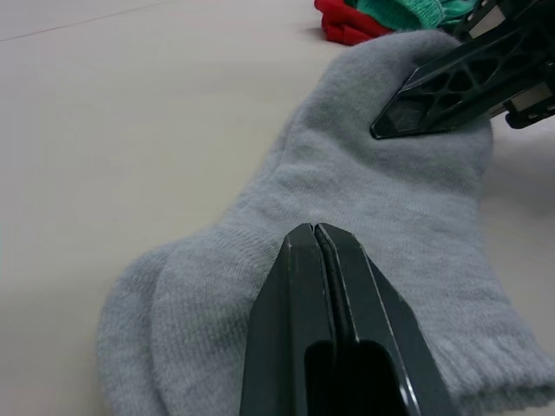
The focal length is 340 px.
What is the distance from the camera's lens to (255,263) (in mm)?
87

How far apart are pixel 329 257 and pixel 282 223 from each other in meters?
0.035

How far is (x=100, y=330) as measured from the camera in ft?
0.243

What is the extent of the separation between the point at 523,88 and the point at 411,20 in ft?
0.746

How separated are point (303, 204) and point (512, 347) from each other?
6.7 centimetres

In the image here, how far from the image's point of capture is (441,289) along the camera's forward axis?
0.307 feet

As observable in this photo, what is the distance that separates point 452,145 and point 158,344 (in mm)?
130

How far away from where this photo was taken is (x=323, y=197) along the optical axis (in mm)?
117

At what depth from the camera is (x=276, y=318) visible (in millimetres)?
61

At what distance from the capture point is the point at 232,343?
7.4 centimetres

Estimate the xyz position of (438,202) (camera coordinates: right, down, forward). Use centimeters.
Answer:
(5.9, -0.2, 12.5)

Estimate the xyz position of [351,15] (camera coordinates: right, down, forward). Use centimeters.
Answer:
(7.2, -18.6, 32.4)

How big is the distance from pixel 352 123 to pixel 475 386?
0.099 metres

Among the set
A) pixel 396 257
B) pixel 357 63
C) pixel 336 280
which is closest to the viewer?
pixel 336 280

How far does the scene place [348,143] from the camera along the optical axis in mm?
136

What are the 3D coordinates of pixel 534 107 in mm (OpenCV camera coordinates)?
(120, -47, 156)

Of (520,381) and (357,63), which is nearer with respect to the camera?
(520,381)

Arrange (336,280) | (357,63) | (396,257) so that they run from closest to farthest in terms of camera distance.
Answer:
(336,280)
(396,257)
(357,63)

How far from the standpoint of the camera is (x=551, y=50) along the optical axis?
0.132 metres

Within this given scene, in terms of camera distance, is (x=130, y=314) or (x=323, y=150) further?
(x=323, y=150)

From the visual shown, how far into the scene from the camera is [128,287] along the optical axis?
8.0 cm

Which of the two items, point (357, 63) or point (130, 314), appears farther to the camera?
point (357, 63)

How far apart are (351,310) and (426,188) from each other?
8.5 cm
